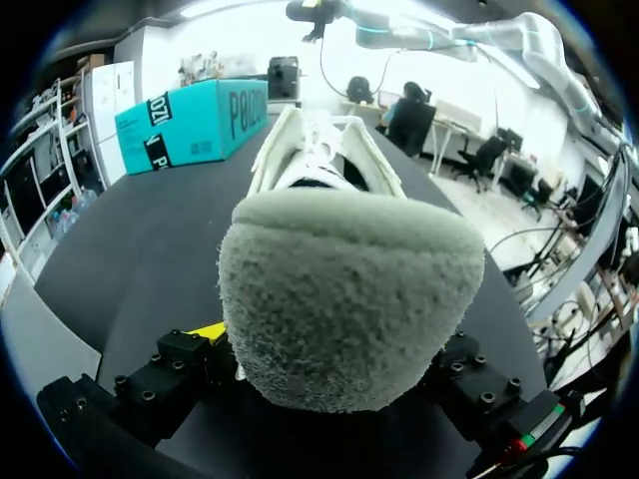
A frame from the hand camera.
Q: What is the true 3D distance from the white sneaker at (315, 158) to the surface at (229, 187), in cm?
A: 19.5
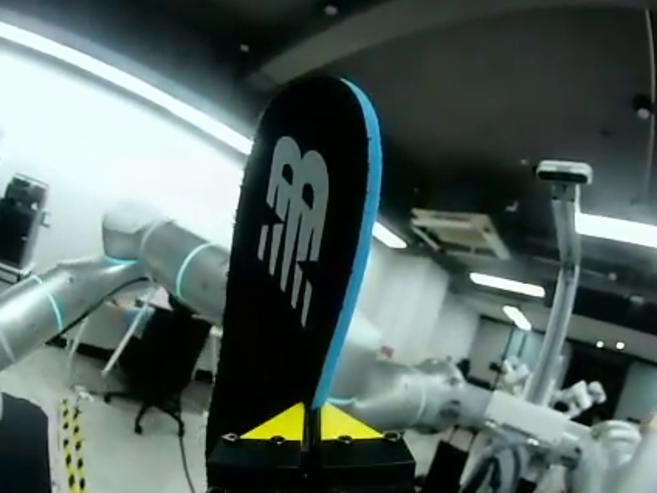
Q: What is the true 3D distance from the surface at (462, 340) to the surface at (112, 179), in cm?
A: 600.5
